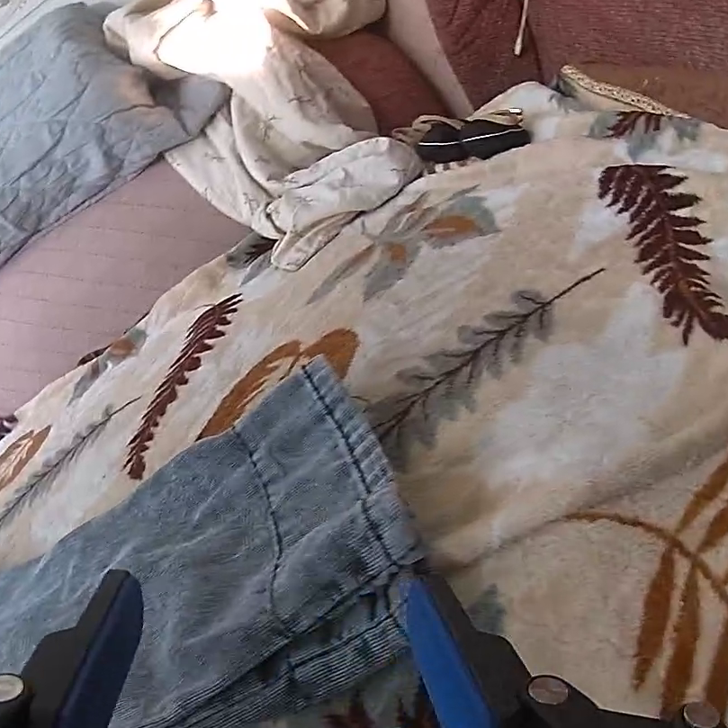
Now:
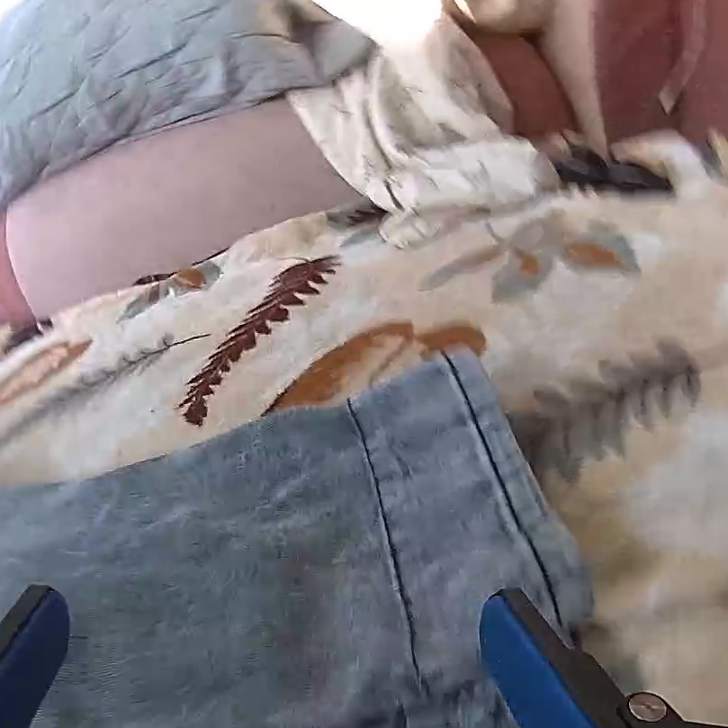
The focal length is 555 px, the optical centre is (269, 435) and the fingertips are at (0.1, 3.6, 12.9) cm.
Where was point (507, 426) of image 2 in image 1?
[361, 412]
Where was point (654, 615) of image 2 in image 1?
[500, 545]
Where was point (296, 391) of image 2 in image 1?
[211, 428]
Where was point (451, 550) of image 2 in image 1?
[321, 527]
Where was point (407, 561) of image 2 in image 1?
[289, 544]
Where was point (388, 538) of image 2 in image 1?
[275, 530]
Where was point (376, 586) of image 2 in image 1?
[266, 569]
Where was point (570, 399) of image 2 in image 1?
[431, 372]
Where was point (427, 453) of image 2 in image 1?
[300, 452]
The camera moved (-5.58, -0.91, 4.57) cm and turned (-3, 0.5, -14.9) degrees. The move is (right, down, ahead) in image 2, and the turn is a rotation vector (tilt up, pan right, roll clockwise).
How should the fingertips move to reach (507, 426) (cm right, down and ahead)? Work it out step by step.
Same point in image 1: (361, 412)
Lens distortion: too large to triangulate
Depth by eye ≈ 22.0 cm
Right of the camera ≈ 10.1 cm
Down from the camera ≈ -0.4 cm
From the fingertips = (right, down, depth) - fingertips = (10.1, -0.4, 22.0) - (0.1, 3.6, 12.9) = (10.0, -4.0, 9.1) cm
Between the fingers? no
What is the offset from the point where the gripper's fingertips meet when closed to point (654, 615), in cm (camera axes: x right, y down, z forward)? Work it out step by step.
Same point in image 1: (500, 545)
Lens distortion: too large to triangulate
Depth by eye ≈ 14.4 cm
Right of the camera ≈ 12.7 cm
Down from the camera ≈ 5.9 cm
From the fingertips = (right, down, depth) - fingertips = (12.7, 5.9, 14.4) - (0.1, 3.6, 12.9) = (12.6, 2.3, 1.5) cm
Between the fingers? no
